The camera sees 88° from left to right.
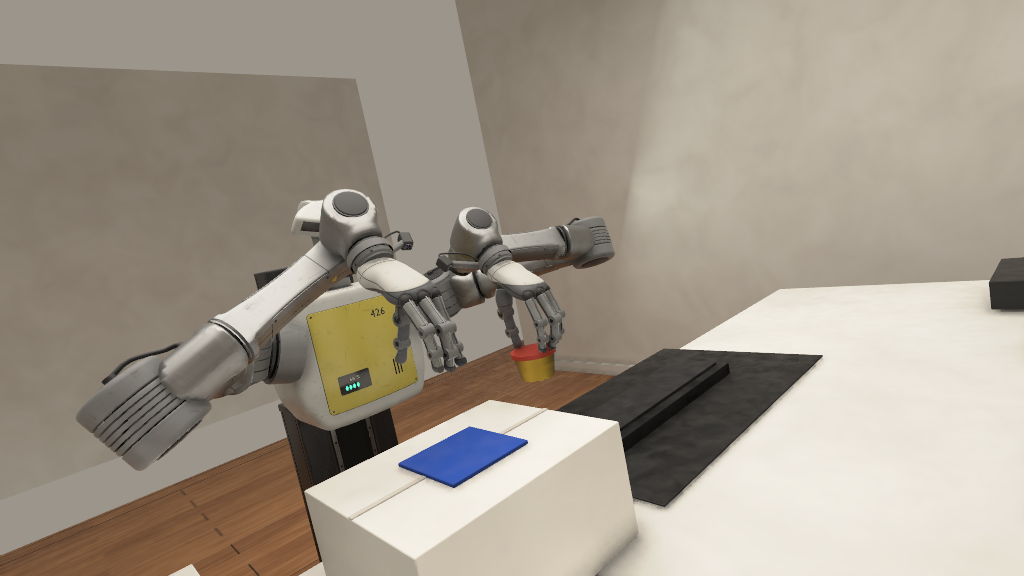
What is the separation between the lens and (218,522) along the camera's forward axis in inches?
109.95

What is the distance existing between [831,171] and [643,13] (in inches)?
55.79

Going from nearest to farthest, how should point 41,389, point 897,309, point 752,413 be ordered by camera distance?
point 752,413
point 897,309
point 41,389

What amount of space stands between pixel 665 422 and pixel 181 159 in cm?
510.1

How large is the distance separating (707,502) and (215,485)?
343.2 centimetres

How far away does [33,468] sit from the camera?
399.0 cm

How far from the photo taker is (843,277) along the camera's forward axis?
2.695m

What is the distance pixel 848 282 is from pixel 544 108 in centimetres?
225.7

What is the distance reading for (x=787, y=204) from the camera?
2807 millimetres

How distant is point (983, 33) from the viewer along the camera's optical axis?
2136 millimetres

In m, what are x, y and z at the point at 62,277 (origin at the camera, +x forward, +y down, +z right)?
(4.153, -0.082, -3.522)

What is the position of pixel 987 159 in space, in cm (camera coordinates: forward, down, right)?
(221.1, -53.6, 198.3)

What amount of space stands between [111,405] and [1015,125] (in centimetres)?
301.0

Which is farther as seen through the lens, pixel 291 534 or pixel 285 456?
pixel 285 456

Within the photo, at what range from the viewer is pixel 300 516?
105.30 inches

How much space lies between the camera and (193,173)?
4796 mm

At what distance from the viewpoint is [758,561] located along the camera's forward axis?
655mm

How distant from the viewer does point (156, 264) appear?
4574mm

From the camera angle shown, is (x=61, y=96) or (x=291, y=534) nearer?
(x=291, y=534)

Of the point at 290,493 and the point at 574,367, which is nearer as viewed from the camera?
the point at 290,493

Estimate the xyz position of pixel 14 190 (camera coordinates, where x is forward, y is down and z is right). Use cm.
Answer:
(399.1, -73.4, -374.6)

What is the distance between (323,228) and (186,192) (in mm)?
4857

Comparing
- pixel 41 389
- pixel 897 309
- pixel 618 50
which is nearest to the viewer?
pixel 897 309
